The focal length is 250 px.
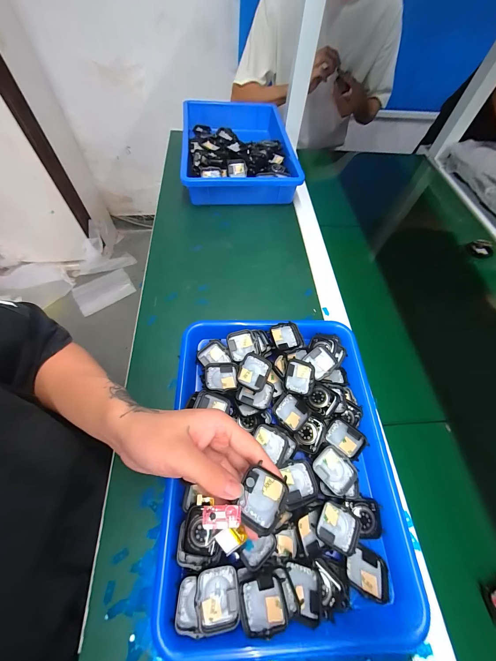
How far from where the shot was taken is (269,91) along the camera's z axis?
0.79 m

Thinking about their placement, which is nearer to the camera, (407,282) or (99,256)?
(407,282)

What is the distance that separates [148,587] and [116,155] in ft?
5.22

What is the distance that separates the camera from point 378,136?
3.559 ft

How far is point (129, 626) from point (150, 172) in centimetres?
154.3

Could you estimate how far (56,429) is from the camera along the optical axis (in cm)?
27.6

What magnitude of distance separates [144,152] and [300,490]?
1.49 meters

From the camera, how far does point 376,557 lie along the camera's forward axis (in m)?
0.26

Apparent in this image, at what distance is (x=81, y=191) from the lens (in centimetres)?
132.9

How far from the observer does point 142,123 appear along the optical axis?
1107mm

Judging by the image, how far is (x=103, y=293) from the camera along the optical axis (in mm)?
1272

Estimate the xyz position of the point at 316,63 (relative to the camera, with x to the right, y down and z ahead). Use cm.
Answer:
(17.8, -69.4, 64.9)

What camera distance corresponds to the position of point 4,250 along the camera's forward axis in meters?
1.20

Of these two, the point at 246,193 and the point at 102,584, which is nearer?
the point at 102,584

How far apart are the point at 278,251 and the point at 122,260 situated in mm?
1196

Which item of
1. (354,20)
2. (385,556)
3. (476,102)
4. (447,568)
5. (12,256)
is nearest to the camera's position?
(385,556)

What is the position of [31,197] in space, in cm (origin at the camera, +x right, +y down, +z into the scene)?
(-88.8, -54.4, 102.5)

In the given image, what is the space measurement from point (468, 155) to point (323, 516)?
2.878 ft

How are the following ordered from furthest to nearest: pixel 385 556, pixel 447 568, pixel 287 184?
1. pixel 287 184
2. pixel 447 568
3. pixel 385 556

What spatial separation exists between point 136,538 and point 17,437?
6.19 inches

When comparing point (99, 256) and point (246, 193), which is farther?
point (99, 256)

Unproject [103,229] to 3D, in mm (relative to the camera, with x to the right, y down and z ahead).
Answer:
(-814, -570, 1413)

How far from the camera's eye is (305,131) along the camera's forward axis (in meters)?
0.92
